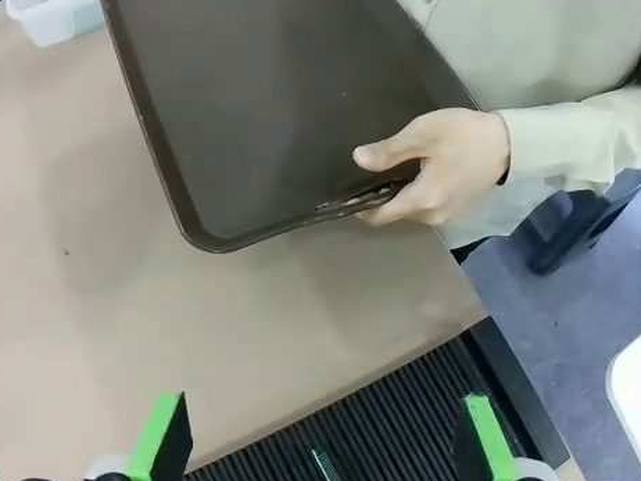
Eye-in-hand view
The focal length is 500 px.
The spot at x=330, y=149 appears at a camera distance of 42 centimetres.
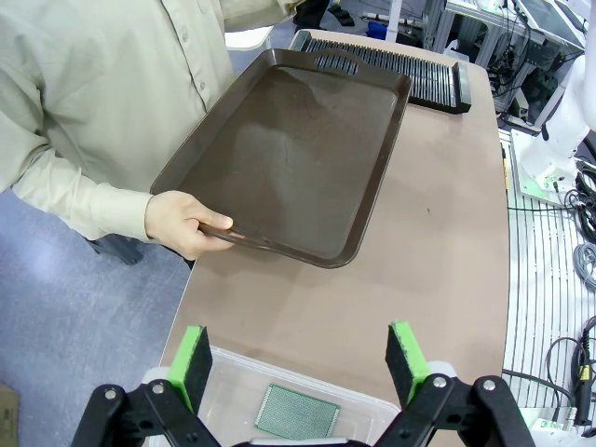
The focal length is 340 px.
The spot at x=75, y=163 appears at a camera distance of 47 centimetres.
